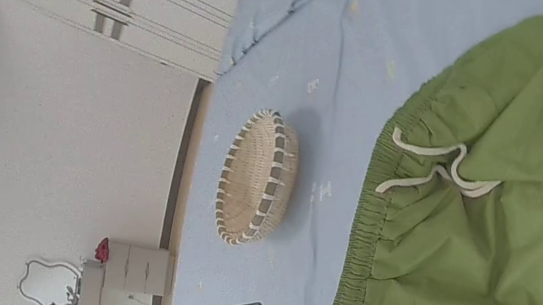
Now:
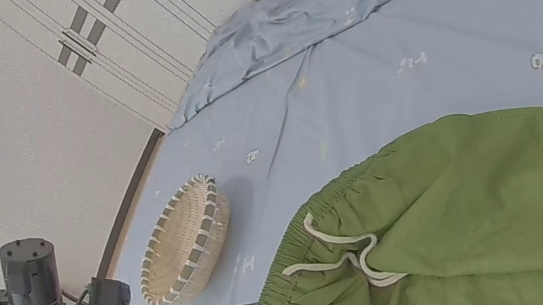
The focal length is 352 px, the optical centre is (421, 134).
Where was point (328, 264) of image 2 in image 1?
[419, 178]
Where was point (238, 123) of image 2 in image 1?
[291, 56]
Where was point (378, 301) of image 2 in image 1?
[473, 211]
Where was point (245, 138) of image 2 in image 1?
[302, 70]
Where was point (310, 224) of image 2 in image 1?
[400, 138]
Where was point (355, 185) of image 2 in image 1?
[439, 96]
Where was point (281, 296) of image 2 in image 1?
[376, 214]
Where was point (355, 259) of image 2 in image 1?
[445, 171]
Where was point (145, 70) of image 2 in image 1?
[183, 22]
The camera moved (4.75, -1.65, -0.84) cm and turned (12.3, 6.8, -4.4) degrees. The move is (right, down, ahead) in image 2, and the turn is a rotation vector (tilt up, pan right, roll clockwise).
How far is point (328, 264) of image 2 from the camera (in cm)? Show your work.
Match in image 1: (419, 178)
Lens distortion: too large to triangulate
Depth by eye ~ 35.2 cm
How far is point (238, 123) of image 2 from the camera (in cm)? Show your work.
Match in image 1: (291, 56)
Lens distortion: too large to triangulate
Depth by eye ~ 83.3 cm
